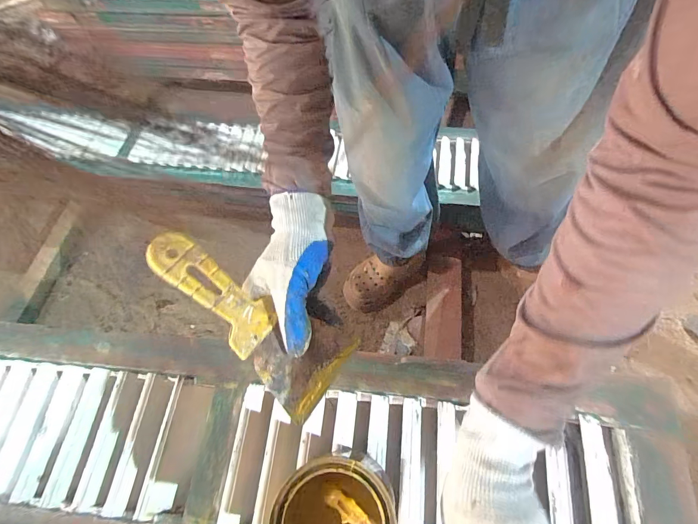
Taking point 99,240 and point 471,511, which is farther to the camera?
point 99,240

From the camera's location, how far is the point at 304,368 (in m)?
0.334

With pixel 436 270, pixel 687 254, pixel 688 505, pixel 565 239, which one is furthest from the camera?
pixel 436 270

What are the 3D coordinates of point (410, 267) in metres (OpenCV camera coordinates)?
(0.174, 0.020, 1.002)

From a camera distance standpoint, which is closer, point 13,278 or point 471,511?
point 471,511

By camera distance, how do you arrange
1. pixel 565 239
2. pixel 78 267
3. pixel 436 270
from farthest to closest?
pixel 78 267 → pixel 436 270 → pixel 565 239

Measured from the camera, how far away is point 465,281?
0.992m

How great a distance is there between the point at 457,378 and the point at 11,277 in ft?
4.436

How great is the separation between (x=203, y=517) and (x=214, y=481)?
0.124 ft

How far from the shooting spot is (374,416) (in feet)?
1.481

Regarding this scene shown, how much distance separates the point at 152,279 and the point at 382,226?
73.3cm

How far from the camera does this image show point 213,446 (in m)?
0.453

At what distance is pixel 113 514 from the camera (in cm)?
42.4

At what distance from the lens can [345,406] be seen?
461mm

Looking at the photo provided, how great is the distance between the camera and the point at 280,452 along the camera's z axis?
44.4 cm

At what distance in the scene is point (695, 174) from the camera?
0.633 feet

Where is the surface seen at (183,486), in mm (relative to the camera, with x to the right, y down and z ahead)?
(-208, 285, 450)

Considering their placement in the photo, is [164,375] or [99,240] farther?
[99,240]

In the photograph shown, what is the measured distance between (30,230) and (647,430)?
1.658 metres

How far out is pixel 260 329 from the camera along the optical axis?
0.324m

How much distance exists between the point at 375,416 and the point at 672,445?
0.354m

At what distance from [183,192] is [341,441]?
1.084 meters

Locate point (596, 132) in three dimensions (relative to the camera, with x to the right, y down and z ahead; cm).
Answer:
(36.1, -18.8, 52.9)
